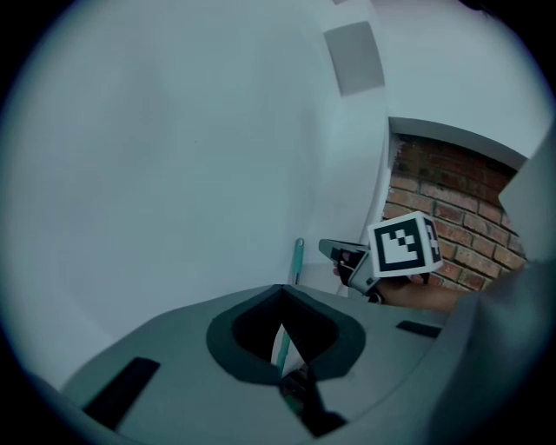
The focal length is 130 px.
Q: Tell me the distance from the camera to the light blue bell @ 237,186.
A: Can't see any light blue bell
Q: Point to a handle, then give the depth in mm.
A: 298,259, 359 millimeters
Q: how far behind pixel 235,114, depth-wise, is pixel 398,193?
A: 201 millimeters
Q: What's the range from the camera to pixel 374,186?
A: 265 millimeters
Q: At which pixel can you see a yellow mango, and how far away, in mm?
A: Not in this picture
